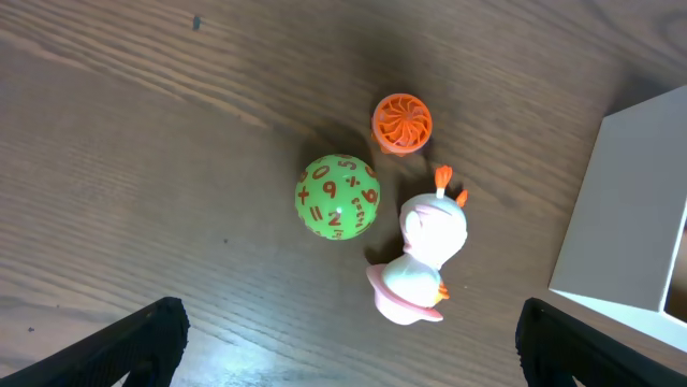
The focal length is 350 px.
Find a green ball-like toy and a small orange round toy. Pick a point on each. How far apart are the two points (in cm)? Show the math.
Green ball-like toy: pixel (337, 187), depth ≈ 24.2 cm
Small orange round toy: pixel (402, 118), depth ≈ 29.6 cm
Difference in the image plane ≈ 8.0 cm
Depth difference = 29.6 - 24.2 = 5.4 cm
Straight-line distance = √(difference in the image plane² + depth difference²) = √(8.0² + 5.4²) = 9.7 cm
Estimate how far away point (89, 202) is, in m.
0.282
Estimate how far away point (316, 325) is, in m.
0.292
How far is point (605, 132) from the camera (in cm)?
33.4
